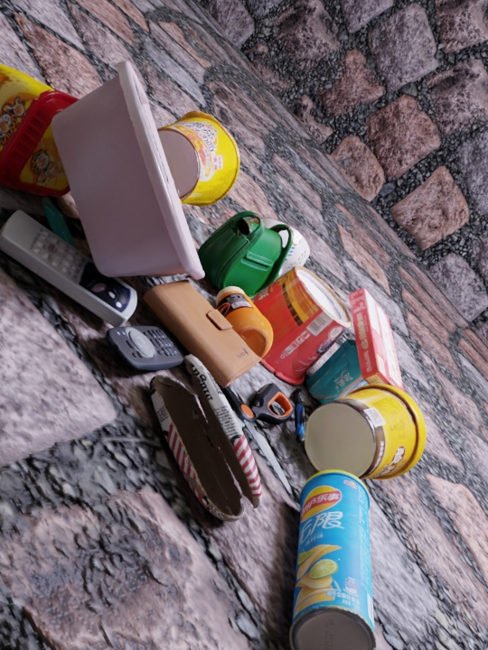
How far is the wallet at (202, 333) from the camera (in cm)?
91.2
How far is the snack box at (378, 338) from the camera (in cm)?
110.1
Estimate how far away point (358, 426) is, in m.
0.93
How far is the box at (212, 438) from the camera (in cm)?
75.8
